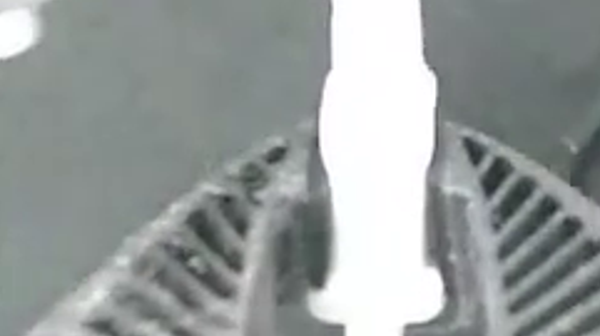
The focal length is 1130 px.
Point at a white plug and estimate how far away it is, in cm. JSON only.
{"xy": [374, 53], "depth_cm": 12.8}
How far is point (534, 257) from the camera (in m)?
0.11
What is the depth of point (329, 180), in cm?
12.4
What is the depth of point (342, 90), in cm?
12.8
